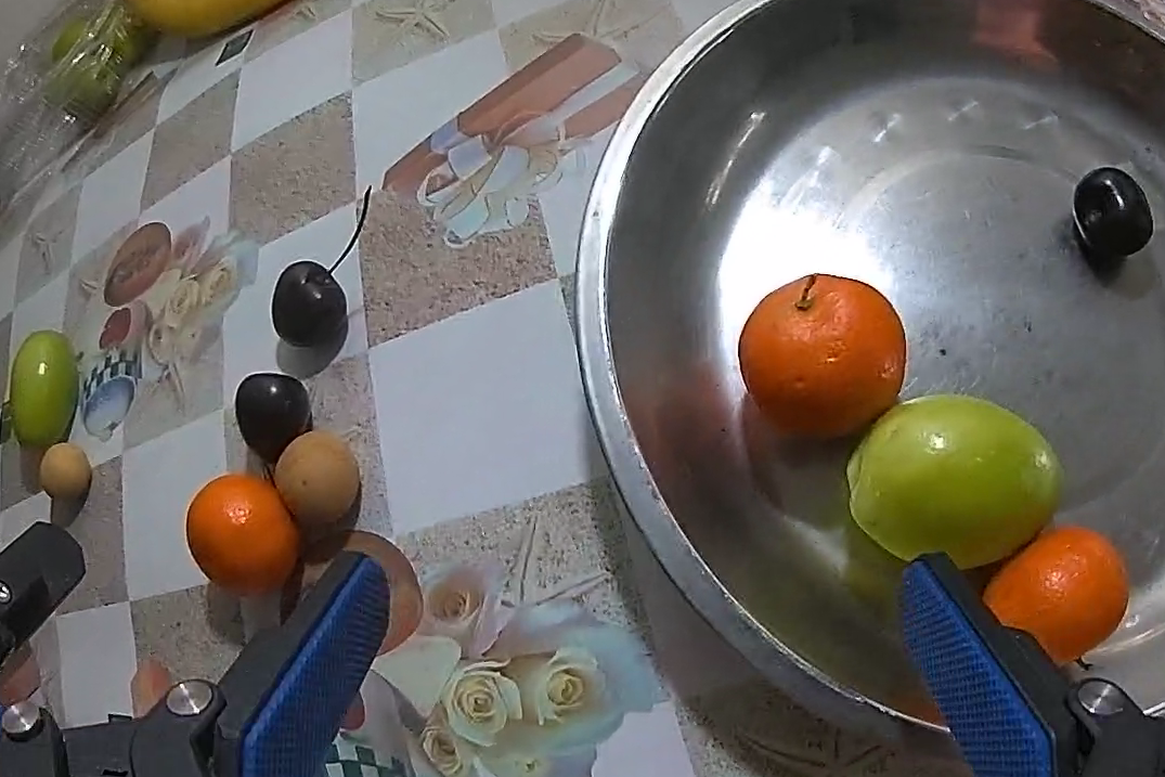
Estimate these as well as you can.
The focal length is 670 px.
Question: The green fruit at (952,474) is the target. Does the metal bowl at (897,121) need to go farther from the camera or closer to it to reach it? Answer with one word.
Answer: closer

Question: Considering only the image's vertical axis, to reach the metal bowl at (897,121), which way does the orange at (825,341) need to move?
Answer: up

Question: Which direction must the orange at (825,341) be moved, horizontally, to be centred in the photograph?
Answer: left

